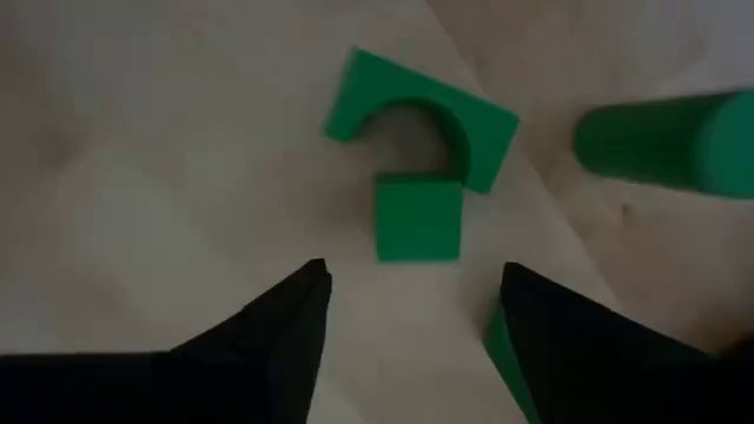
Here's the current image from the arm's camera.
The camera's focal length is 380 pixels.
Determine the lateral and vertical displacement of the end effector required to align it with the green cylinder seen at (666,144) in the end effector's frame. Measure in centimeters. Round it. right: 7 cm, up: 4 cm
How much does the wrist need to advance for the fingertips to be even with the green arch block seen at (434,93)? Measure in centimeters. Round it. 3 cm
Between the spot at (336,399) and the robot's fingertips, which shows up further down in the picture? the spot at (336,399)
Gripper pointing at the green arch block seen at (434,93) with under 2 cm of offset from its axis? no
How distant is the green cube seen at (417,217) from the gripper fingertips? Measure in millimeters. 27 mm
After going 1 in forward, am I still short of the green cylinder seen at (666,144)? no
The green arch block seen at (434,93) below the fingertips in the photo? no
